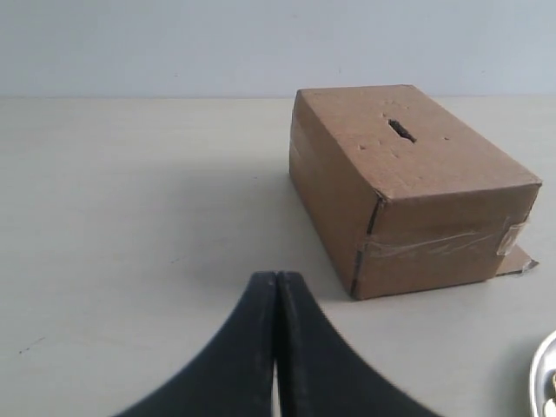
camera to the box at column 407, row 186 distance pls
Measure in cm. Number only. 29.4
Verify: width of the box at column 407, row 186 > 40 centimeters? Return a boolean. False
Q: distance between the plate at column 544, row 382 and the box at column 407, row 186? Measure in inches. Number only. 6.2
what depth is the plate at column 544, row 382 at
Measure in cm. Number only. 28.7
